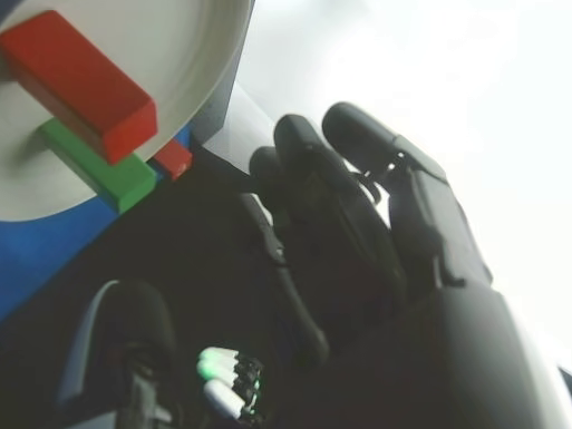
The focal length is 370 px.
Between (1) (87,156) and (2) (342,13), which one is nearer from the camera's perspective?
(1) (87,156)

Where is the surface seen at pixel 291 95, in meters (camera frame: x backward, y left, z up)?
(-0.425, -0.007, 0.136)

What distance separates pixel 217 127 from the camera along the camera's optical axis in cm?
50.5

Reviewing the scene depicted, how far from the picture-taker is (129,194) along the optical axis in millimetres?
234

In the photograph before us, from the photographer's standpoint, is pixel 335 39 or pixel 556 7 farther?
pixel 335 39

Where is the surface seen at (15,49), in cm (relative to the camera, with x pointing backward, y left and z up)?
(-16.2, 11.0, 6.7)

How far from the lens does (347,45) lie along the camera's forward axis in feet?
1.143

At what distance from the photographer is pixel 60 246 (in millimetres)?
363

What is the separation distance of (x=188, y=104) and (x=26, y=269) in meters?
0.203

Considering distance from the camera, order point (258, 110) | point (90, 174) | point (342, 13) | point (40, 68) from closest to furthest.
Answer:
point (40, 68), point (90, 174), point (342, 13), point (258, 110)

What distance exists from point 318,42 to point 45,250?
0.313 m

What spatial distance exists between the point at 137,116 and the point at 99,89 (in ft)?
0.058

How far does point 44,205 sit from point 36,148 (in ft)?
0.127

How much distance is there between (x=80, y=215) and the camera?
350 mm

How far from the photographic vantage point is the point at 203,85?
300 mm

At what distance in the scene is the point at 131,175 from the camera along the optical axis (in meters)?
0.236

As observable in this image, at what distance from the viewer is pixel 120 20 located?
0.693ft

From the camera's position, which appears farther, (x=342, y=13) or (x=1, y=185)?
(x=342, y=13)

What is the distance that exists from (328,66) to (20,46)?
0.894 feet

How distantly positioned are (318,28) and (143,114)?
0.794ft

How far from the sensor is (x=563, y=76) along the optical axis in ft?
0.895

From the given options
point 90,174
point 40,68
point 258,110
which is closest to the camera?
point 40,68

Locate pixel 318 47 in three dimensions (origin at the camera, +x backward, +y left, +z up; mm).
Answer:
(-366, -32, 165)
